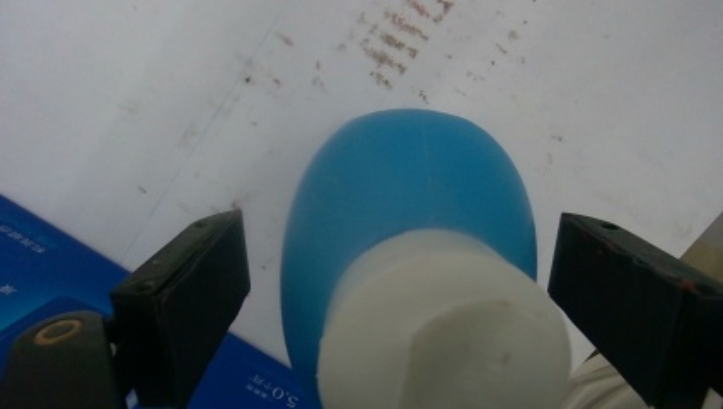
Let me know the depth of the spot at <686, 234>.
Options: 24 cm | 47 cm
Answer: 24 cm
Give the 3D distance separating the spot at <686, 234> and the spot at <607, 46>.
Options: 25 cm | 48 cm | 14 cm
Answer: 14 cm
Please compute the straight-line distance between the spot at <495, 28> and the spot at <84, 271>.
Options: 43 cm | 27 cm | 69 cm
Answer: 27 cm
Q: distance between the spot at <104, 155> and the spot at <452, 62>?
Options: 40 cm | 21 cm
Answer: 21 cm
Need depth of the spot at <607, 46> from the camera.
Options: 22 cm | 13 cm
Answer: 22 cm
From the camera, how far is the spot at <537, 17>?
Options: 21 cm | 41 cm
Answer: 21 cm
